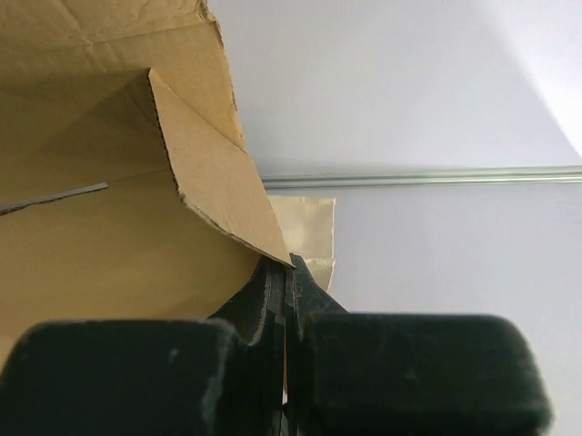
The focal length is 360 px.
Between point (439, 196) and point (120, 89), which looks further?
point (439, 196)

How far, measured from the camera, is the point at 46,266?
169 millimetres

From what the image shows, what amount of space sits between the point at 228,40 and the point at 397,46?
0.253 m

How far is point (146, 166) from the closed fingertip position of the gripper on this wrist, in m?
0.073

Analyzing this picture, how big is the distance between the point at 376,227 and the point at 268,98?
0.421 meters

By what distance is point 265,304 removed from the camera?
0.091 m

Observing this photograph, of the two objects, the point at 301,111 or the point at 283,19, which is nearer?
the point at 283,19

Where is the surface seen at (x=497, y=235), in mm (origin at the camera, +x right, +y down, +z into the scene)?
(487, 37, 837)

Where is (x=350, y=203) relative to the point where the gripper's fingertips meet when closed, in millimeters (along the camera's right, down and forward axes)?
(153, -61, 764)

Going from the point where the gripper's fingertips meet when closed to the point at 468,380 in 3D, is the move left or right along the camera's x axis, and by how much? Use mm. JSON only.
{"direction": "right", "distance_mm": 19}

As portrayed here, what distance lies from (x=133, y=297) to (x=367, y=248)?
0.736 meters

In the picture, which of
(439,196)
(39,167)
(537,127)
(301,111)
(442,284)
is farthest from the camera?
(439,196)

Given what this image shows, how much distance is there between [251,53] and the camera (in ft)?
1.784

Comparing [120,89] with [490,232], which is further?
[490,232]

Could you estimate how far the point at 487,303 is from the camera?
0.789 metres

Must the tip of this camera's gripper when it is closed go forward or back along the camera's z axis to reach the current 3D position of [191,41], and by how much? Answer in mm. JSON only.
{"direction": "back", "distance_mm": 29}

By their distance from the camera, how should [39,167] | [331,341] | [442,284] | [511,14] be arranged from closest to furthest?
[331,341] → [39,167] → [511,14] → [442,284]

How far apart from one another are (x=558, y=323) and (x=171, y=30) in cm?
93.0

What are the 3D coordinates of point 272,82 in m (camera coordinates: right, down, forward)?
(-0.033, -0.233, 0.603)

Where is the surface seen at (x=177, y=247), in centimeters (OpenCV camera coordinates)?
(-5.6, 1.4, 17.5)

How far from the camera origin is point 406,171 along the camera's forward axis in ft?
2.933

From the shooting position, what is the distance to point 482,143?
0.774 metres

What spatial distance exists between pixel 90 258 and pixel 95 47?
0.100 meters

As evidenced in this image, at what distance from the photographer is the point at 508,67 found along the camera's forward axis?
22.48 inches

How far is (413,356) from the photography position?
0.032 m

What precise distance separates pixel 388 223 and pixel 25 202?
0.811 metres

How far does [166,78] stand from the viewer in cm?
12.6
